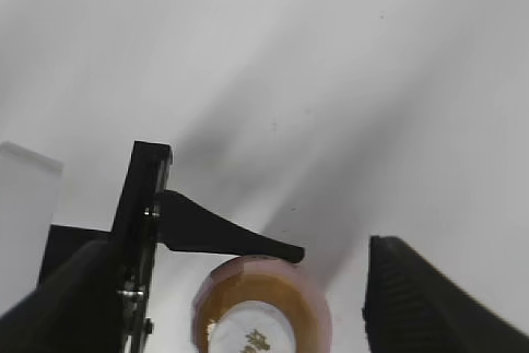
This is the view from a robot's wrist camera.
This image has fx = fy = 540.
The gap between the jaw tips and the cap at (251, 346) is about 69 millimeters.
